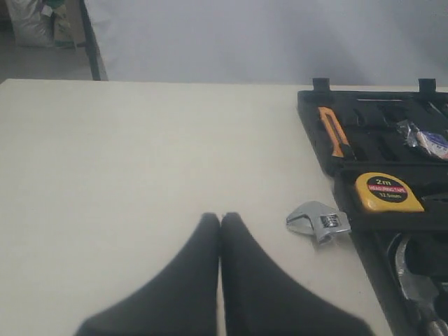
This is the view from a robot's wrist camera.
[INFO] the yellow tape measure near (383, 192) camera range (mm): 344
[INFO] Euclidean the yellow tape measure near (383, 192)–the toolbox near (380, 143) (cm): 11.0
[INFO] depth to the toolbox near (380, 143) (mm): 434
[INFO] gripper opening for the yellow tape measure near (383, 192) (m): 0.052
